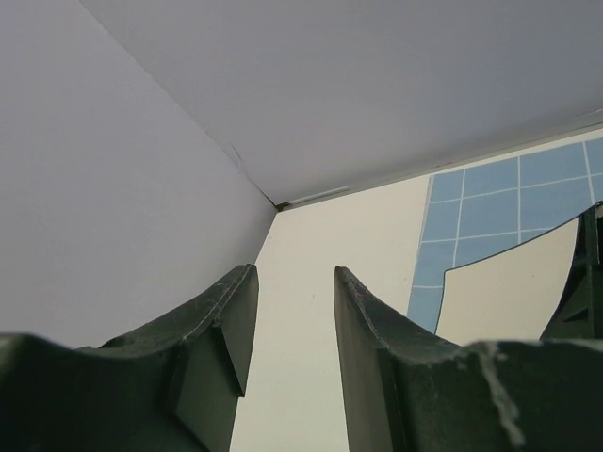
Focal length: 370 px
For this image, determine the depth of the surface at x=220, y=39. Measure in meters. approximately 0.622 m
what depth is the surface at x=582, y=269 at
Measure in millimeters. approximately 270 mm
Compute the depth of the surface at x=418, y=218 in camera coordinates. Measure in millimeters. approximately 614 mm
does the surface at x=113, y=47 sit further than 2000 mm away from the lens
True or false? false
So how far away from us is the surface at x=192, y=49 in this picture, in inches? approximately 25.7 in
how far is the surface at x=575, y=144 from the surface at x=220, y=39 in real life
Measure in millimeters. approximately 580 mm
